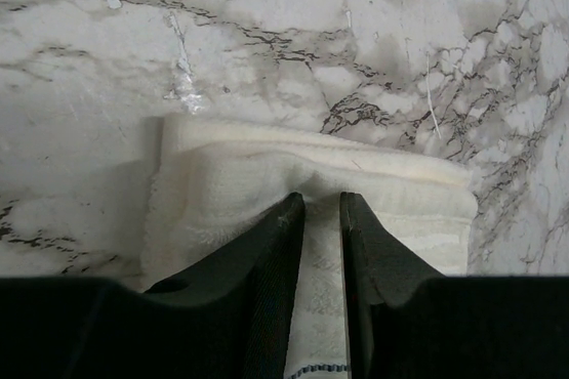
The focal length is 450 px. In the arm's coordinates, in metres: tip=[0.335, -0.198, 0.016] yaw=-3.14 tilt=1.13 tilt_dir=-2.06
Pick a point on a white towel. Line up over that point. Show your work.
White towel: pixel (240, 167)
Where the gripper would land: (318, 201)
Error right in the image ≈ -0.029 m
Error up in the image ≈ 0.012 m
Image right, in the arm's axes = (cos(yaw), sin(yaw)) = (cos(-3.14), sin(-3.14)) = (-1.000, -0.002)
Image up, in the arm's axes = (-sin(yaw), cos(yaw)) = (0.002, -1.000)
Move = error right · image right + error up · image up = -0.029 · (-1.000, -0.002) + 0.012 · (0.002, -1.000) = (0.029, -0.012) m
New position = tip + move = (0.335, -0.198) + (0.029, -0.012) = (0.364, -0.210) m
Length of the move = √(0.029² + (-0.012)²) = 0.031 m
Lined up before moving (within 0.02 m)? 0.031 ≥ 0.02, so no
